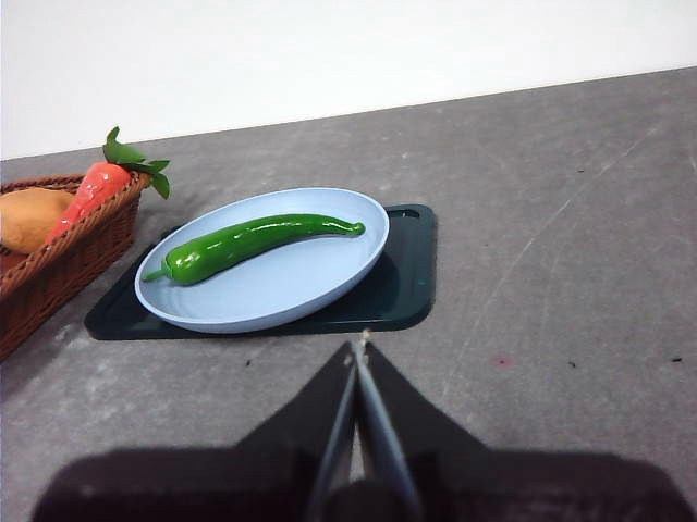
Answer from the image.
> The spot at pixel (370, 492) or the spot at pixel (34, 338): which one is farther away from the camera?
The spot at pixel (34, 338) is deeper.
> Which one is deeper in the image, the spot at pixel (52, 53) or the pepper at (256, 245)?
It would be the spot at pixel (52, 53).
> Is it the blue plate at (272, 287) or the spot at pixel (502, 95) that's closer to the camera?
Pretty sure it's the blue plate at (272, 287).
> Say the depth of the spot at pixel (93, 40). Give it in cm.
Around 74.4 centimeters.
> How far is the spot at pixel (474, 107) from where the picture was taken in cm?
Approximately 66.6 centimeters.
